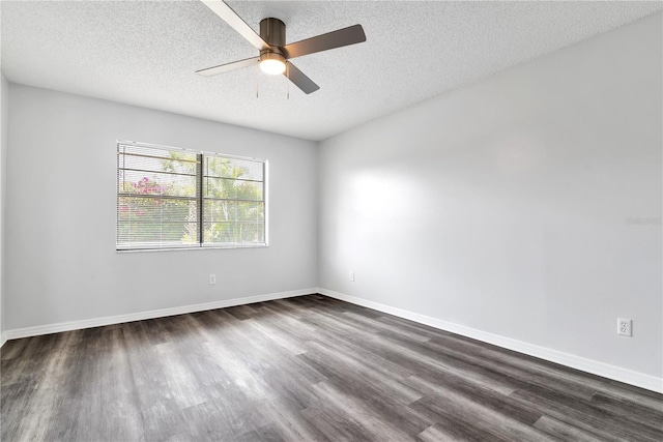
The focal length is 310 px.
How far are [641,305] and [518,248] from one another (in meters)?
0.86

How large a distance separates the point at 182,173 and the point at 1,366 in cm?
250

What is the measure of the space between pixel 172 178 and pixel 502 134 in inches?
151

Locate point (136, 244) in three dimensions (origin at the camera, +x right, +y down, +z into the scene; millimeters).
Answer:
(-2349, 287, 3746)

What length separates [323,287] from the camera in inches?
203

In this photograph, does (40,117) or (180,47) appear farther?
(40,117)

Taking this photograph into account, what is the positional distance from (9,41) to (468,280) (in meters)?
4.42

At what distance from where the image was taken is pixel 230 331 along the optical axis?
3291mm

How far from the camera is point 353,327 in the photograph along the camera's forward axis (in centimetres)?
344

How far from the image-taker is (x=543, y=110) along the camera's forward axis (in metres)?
2.65

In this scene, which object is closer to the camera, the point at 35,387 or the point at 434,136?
the point at 35,387

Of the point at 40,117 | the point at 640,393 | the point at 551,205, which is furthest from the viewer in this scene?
the point at 40,117

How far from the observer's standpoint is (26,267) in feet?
10.3

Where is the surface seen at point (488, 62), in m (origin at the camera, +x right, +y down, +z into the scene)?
(1.39, -1.40, 2.75)

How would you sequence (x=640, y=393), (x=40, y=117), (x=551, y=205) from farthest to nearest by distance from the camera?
(x=40, y=117) > (x=551, y=205) > (x=640, y=393)

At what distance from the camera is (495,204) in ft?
9.71

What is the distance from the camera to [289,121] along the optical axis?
14.1 feet

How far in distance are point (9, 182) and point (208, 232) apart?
1.99 m

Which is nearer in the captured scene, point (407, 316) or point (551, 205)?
point (551, 205)

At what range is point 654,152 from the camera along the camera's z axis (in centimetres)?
212

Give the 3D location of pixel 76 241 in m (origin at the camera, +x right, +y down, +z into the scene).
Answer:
(-2.76, 0.22, 3.37)

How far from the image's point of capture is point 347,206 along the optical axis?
15.4 ft

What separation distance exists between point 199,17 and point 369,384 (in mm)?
2812
